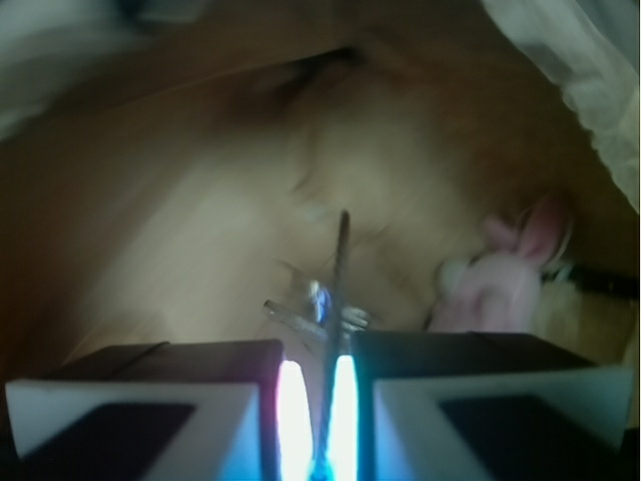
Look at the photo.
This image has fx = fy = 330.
Input: How far does the camera sit from point (212, 256) (cm)?
Output: ~17cm
Input: Any idea how far point (240, 328) is from point (201, 151) (cm)?
Output: ~9cm
Input: What's the camera depth reading for point (240, 328) (cm)?
Output: ~17cm
Input: Estimate depth: point (45, 358). In cm, please.
Output: ~16cm
Input: What's the z-distance of point (201, 151) from the camera (cm)?
Output: ~17cm
Input: How much distance separates the camera from point (270, 291) (cm)?
Output: ~17cm
Input: What's the camera depth reading for point (380, 179) (cm)?
Output: ~18cm
Input: What's the range from the camera to point (109, 264) (cm)?
Output: ~17cm
